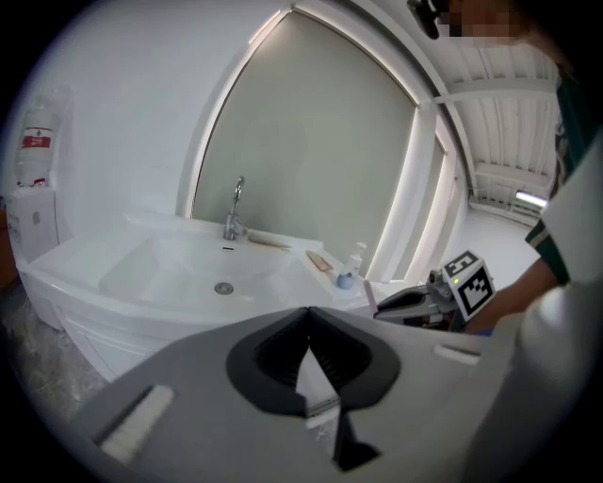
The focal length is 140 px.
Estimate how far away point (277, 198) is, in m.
0.792
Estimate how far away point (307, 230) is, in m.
0.941
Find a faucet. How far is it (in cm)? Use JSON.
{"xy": [233, 228], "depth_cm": 51.9}
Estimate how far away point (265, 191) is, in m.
0.752
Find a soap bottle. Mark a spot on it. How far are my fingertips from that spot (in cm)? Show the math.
Where the fingertips would meet: at (313, 306), depth ≈ 11.0 cm
Soap bottle: at (346, 279), depth ≈ 45.9 cm
Forward = object depth - fingertip depth = 45.9 - 11.0 = 34.9 cm
Right of the fingertips ≈ 13.7 cm
Down from the fingertips ≈ 7.8 cm
Straight-line distance = √(forward² + right² + down²) = √(34.9² + 13.7² + 7.8²) = 38.3 cm
